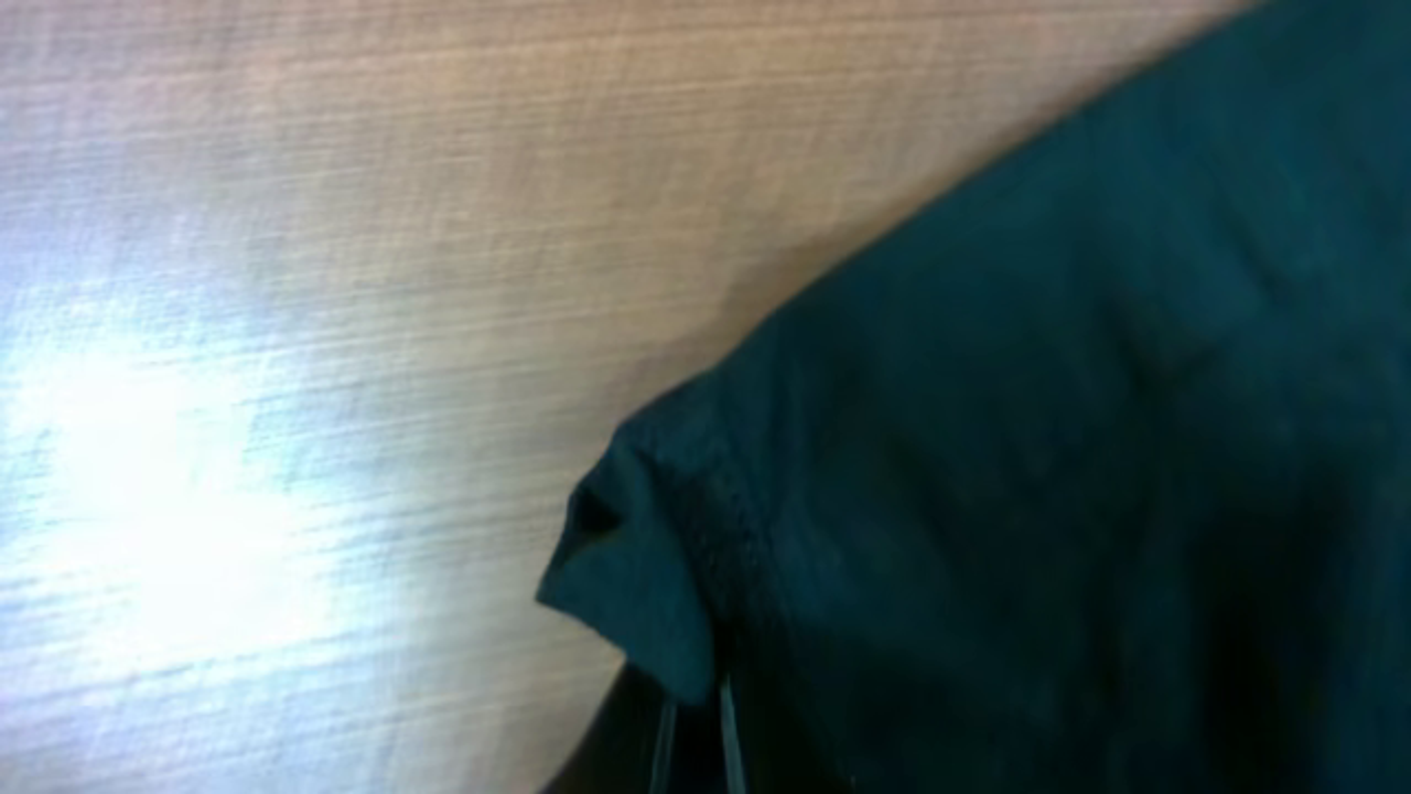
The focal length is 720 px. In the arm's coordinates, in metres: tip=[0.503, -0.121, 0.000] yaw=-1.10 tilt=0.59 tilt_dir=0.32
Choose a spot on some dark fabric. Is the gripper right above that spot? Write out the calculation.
Dark fabric: pixel (1017, 503)
Where the gripper would land: (693, 637)
Gap right in the image ≈ 0.052 m
Gap up in the image ≈ 0.020 m
Image right, in the arm's axes = (cos(yaw), sin(yaw)) = (cos(-1.10), sin(-1.10)) = (0.454, -0.891)
Image up, in the arm's axes = (-sin(yaw), cos(yaw)) = (0.891, 0.454)
Move = gap right * image right + gap up * image up = 0.052 * (0.454, -0.891) + 0.020 * (0.891, 0.454) = (0.041, -0.037) m
Goal = tip + move = (0.503, -0.121) + (0.041, -0.037) = (0.544, -0.158) m
Length of the move = sqrt(0.041^2 + (-0.037)^2) = 0.055 m
Lined up (within 0.02 m)? 0.055 >= 0.02, so no
